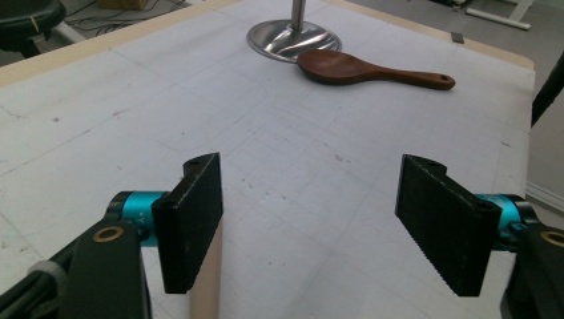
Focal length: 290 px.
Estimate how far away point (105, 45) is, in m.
0.395
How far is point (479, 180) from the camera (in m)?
0.281
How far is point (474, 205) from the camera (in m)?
0.070
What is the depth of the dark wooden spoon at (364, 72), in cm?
39.0
